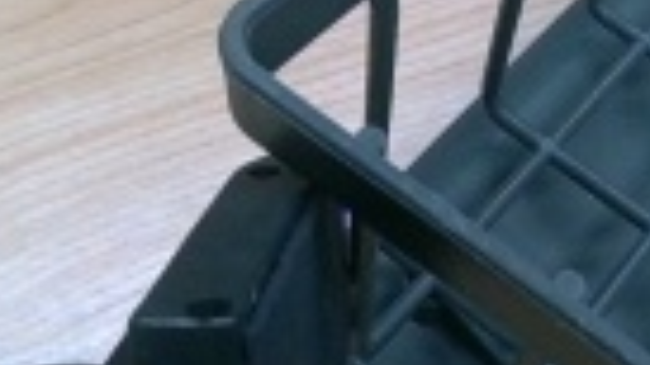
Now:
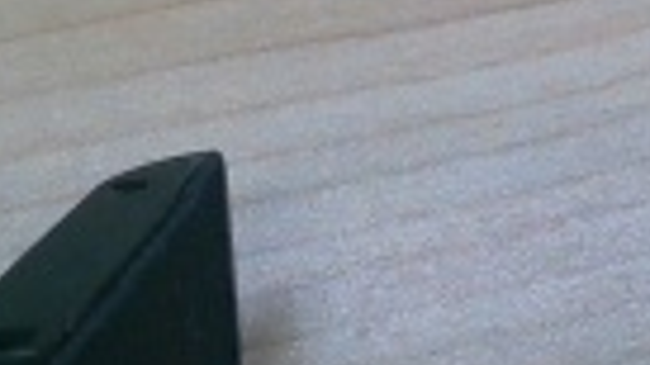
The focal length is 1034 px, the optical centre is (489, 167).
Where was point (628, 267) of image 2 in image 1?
out of view
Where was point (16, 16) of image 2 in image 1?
out of view
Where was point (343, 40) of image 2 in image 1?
out of view
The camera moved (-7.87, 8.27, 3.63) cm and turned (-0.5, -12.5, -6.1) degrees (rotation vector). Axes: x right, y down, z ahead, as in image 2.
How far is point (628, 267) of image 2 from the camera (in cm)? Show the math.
Match in image 1: out of view, so can't triangulate
Depth ≈ 11.3 cm
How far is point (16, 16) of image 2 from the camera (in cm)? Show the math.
Match in image 1: out of view, so can't triangulate
Depth ≈ 12.7 cm
